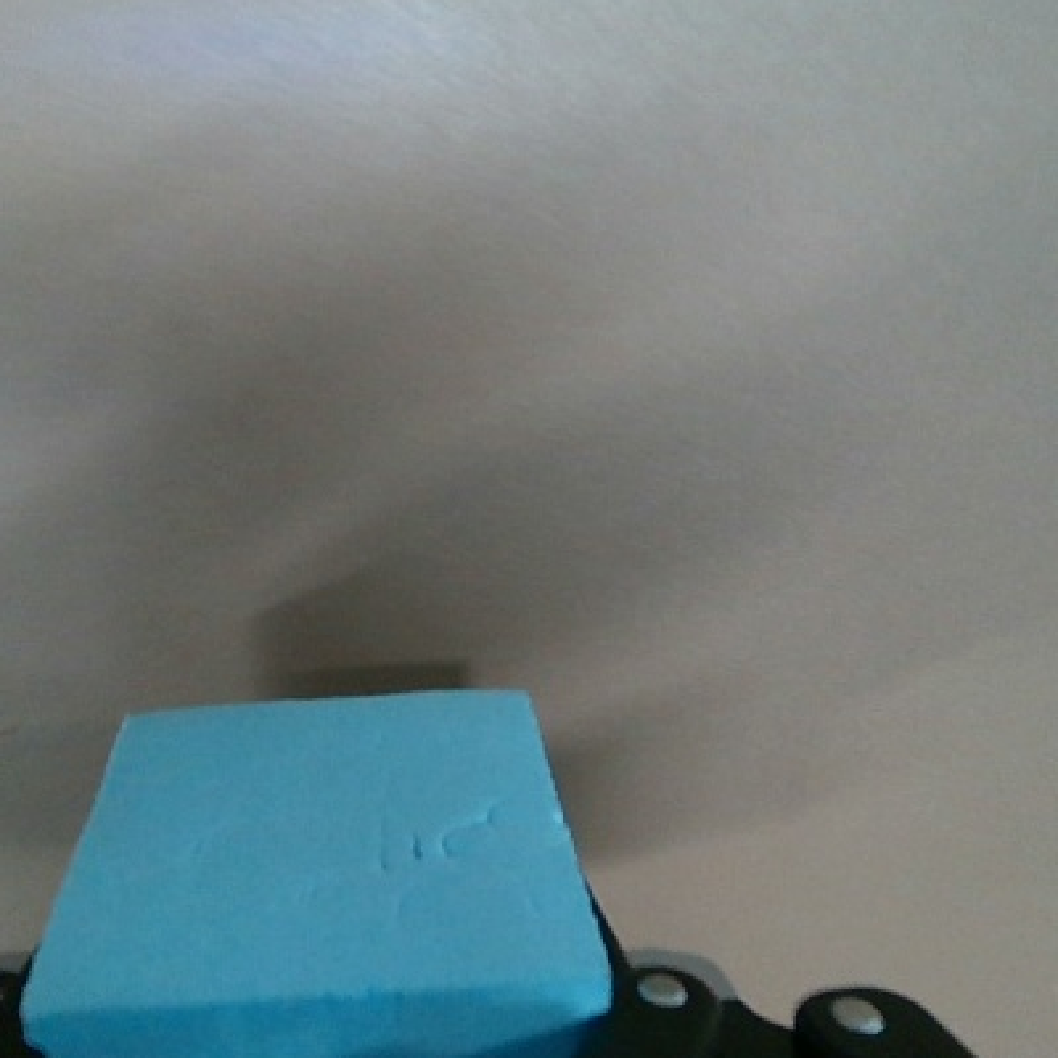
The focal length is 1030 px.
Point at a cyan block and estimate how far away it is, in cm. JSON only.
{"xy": [324, 929], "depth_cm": 10.9}
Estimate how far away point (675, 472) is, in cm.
16.6
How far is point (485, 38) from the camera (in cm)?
14.3
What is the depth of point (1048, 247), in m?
0.157
